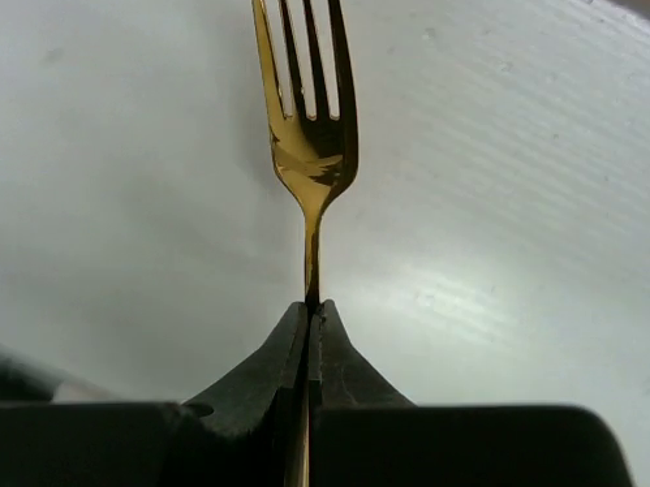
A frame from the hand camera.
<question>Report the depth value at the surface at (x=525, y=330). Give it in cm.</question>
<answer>17.9 cm</answer>
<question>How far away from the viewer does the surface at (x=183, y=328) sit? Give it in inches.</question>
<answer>7.5 in</answer>
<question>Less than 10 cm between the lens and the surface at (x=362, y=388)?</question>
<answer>Yes</answer>
